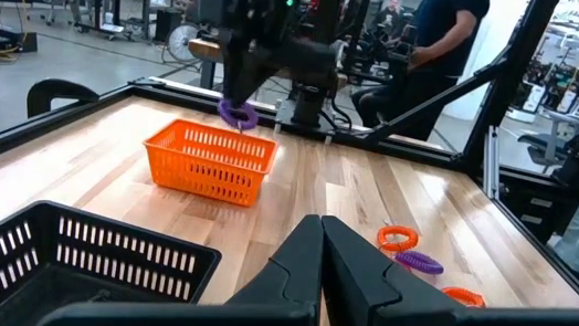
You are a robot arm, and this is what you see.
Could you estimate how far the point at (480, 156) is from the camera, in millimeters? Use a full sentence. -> The distance between the lens and the point at (480, 156) is 751 mm.
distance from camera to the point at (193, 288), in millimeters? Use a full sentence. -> The depth of the point at (193, 288) is 281 mm.
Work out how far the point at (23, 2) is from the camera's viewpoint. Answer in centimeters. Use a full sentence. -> The point at (23, 2) lies at roughly 371.7 cm from the camera.
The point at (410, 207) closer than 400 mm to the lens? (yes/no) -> no
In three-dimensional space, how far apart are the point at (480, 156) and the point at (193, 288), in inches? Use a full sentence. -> The distance separating the point at (480, 156) and the point at (193, 288) is roughly 26.8 in.
